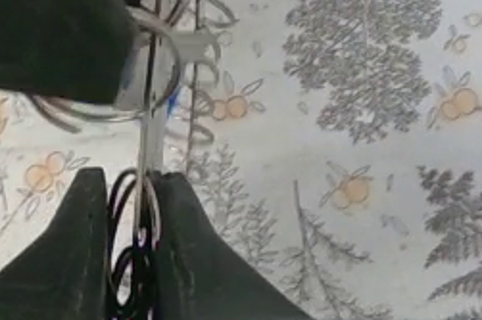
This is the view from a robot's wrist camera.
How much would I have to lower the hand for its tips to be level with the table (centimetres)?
about 17.2 cm
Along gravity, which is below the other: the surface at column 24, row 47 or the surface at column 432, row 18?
the surface at column 432, row 18
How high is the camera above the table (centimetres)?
about 32.0 cm
